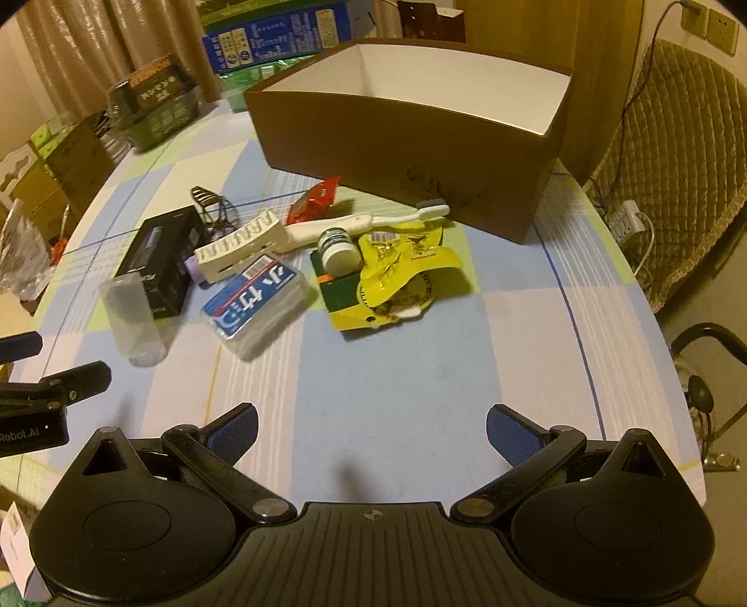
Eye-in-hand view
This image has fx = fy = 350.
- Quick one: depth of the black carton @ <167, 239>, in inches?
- The depth is 12.1 inches.
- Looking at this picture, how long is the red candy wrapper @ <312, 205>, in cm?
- That's around 5.7 centimeters.
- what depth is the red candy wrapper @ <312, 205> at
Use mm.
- 320 millimeters.
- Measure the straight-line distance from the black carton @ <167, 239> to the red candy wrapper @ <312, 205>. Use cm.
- Close to 15.7 centimeters.
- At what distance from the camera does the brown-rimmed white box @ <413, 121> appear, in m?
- Somewhere near 0.255 meters.
